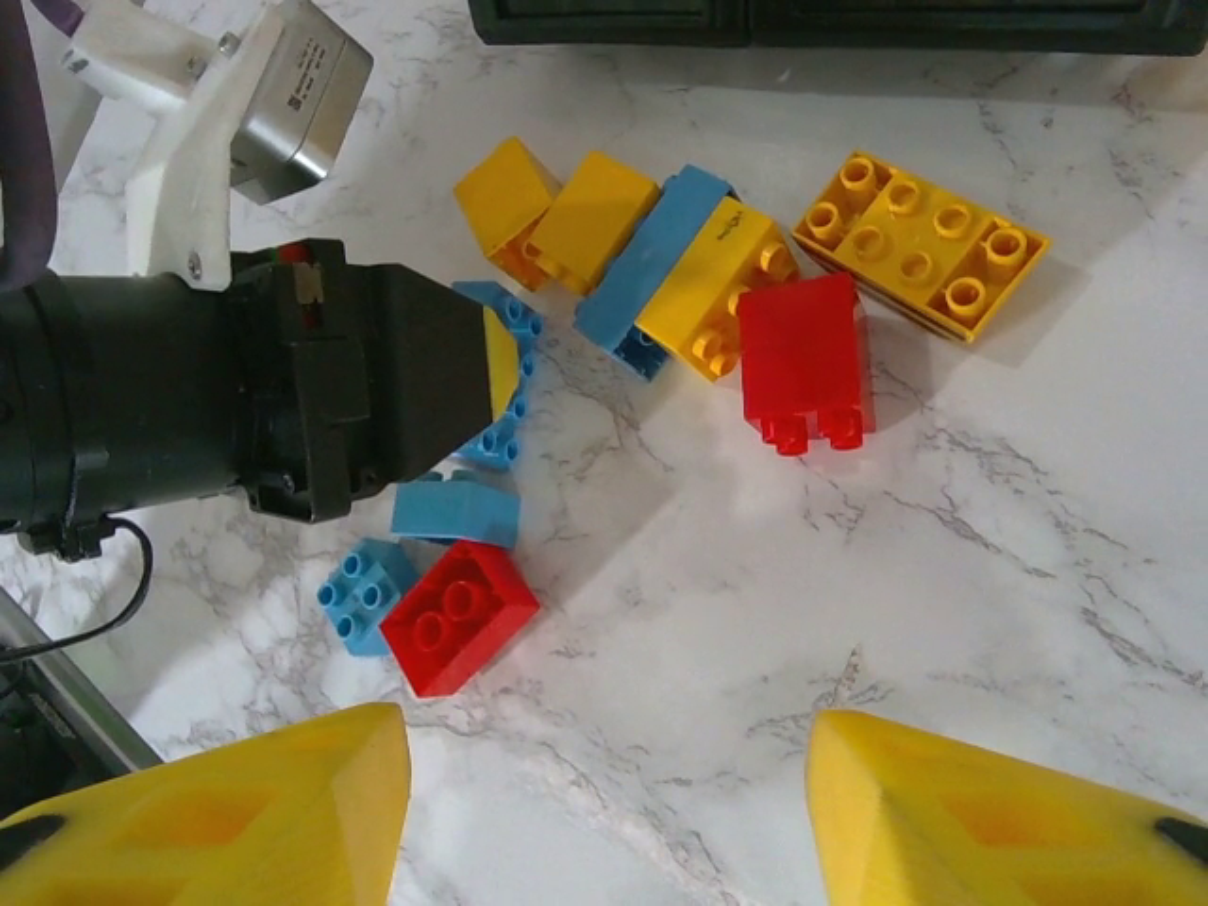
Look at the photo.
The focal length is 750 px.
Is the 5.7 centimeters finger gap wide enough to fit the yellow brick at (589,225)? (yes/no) Yes
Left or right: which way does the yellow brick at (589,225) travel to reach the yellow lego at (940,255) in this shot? Right
